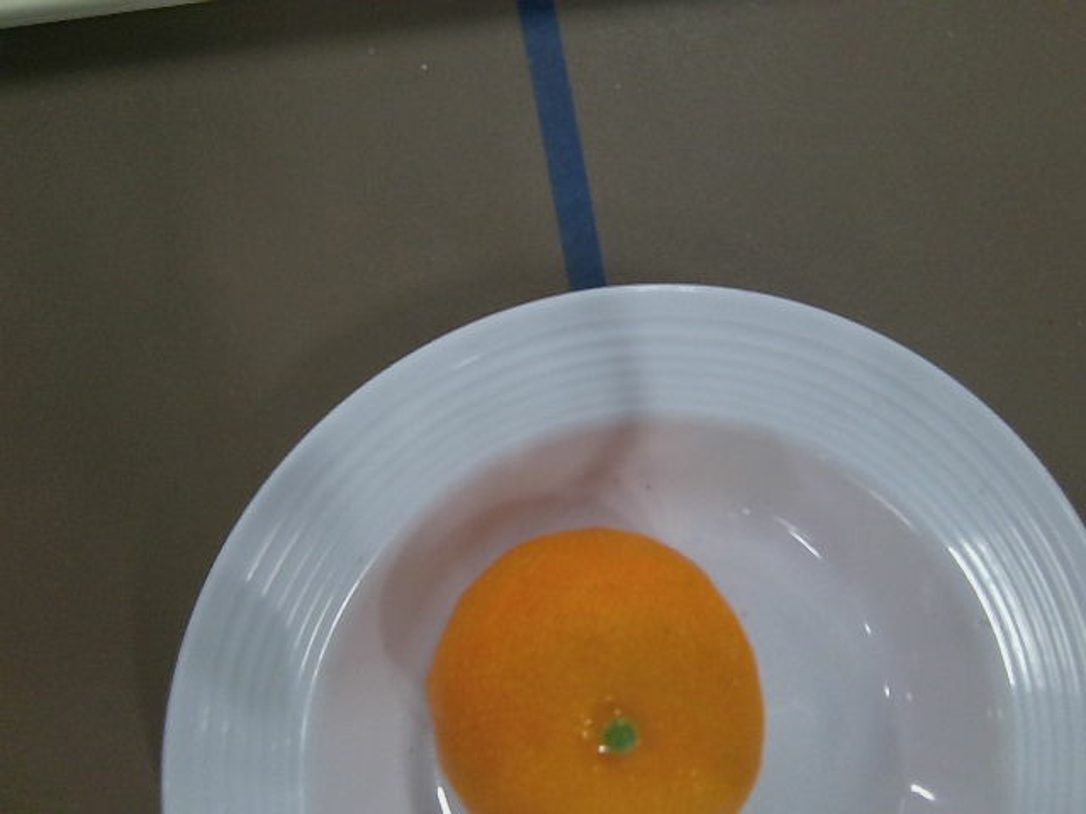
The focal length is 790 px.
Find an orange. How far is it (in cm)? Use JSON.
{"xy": [594, 674], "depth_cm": 15.4}
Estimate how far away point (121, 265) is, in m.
0.20
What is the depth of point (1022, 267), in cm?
21.5
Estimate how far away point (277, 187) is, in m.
0.21
